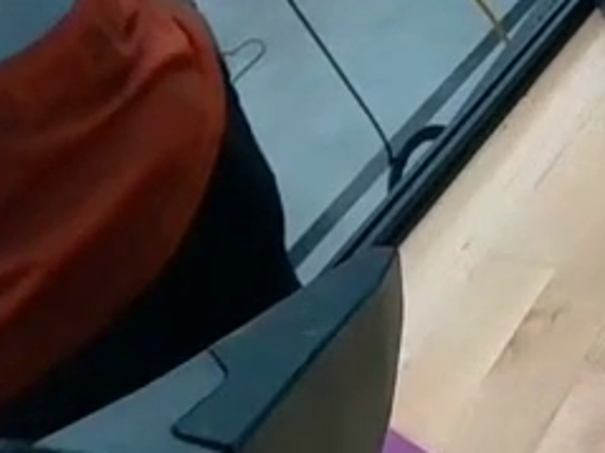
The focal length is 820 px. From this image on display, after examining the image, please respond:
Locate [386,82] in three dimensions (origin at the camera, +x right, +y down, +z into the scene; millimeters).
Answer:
(251, -431, 2453)

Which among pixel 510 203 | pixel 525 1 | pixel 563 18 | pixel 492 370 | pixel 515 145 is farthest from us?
pixel 525 1

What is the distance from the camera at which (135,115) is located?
1.881ft

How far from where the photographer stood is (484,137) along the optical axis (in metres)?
0.56

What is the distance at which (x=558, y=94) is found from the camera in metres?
0.56

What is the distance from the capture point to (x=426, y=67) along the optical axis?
7.894ft

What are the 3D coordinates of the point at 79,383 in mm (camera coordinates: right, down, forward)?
(-140, 101, 599)

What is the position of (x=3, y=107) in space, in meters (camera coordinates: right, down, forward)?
(-0.163, -0.068, 0.508)

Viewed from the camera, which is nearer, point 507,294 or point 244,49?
point 507,294

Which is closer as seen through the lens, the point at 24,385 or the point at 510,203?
the point at 510,203

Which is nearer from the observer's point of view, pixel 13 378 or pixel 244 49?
pixel 13 378

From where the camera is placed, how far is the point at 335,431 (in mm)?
82

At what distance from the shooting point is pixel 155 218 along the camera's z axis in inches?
23.43

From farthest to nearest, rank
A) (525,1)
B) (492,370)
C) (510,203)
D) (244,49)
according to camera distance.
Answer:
1. (244,49)
2. (525,1)
3. (510,203)
4. (492,370)

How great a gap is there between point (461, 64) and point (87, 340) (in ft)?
6.27

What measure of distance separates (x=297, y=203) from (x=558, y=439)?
72.70 inches

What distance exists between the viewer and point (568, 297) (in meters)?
0.43

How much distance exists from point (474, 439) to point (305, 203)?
1.81 meters

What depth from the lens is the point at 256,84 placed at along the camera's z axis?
9.260 feet

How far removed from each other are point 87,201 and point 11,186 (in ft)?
0.16

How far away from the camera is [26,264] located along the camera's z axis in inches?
21.35

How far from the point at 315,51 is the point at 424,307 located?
95.06 inches

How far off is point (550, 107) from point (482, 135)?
53mm
